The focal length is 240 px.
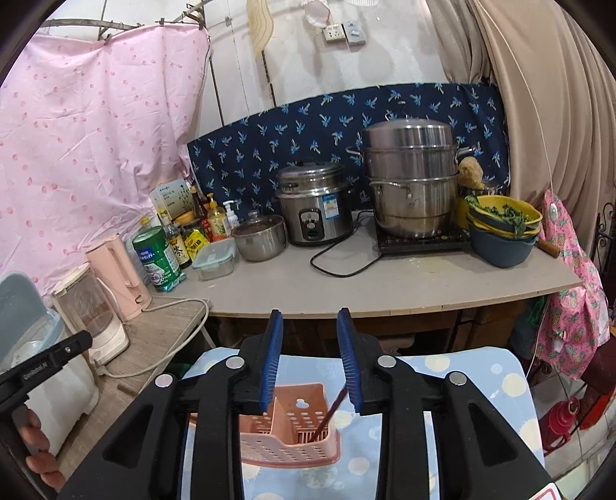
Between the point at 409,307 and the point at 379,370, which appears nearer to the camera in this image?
the point at 379,370

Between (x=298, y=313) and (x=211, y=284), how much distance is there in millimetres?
349

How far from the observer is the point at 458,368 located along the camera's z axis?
330mm

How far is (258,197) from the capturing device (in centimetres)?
111.0

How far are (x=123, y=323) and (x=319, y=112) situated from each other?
101.5 cm

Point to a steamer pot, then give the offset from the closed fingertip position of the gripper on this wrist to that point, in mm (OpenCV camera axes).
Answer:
(412, 181), offset (254, -229, 406)

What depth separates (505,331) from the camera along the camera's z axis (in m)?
0.58

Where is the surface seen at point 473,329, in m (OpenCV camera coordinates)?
(0.527, 0.228, 0.614)

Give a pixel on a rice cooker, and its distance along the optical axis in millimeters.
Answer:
(313, 208), 730 millimeters

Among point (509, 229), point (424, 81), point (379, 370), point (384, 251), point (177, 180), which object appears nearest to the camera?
point (379, 370)

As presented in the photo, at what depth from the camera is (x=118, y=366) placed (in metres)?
0.38

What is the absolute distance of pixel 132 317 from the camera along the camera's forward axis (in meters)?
0.56

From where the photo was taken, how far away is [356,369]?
0.243ft

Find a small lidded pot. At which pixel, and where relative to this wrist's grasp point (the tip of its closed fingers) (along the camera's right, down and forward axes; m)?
(259, 237), offset (-0.163, -0.105, 0.627)

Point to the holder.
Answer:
(288,442)

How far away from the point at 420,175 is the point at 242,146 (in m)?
0.77

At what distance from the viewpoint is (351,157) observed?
2.931 ft

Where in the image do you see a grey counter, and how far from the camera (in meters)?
[385,285], 0.554 meters

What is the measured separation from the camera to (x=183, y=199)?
3.304 ft

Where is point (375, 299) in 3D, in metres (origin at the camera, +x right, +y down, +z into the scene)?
(0.147, 0.092, 0.514)

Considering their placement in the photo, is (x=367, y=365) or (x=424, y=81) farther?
(x=424, y=81)

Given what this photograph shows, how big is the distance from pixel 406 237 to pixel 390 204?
107 millimetres
